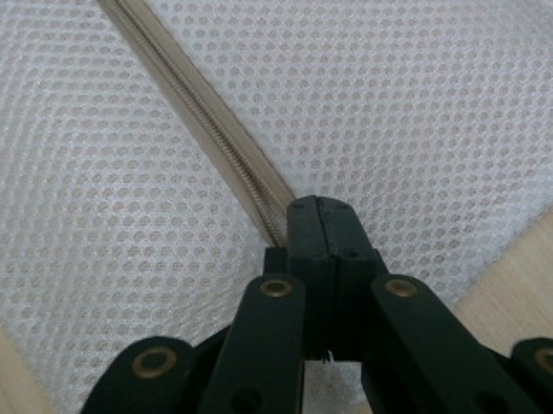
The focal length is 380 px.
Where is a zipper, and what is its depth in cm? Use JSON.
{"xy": [204, 121], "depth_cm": 12.3}
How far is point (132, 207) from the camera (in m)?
0.100
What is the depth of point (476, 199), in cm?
12.0
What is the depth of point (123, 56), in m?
0.126
